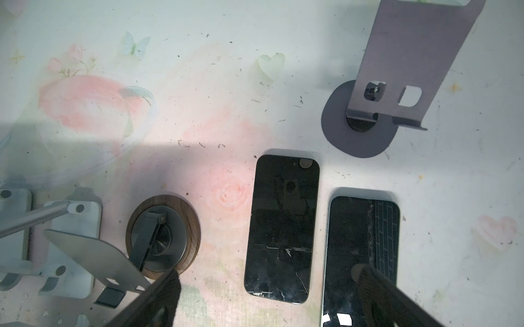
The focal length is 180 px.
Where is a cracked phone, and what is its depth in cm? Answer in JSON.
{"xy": [277, 274], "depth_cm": 20.4}
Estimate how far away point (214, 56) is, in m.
0.24
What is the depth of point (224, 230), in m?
0.22
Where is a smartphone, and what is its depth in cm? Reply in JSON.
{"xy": [363, 225], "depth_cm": 19.8}
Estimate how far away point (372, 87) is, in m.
0.16
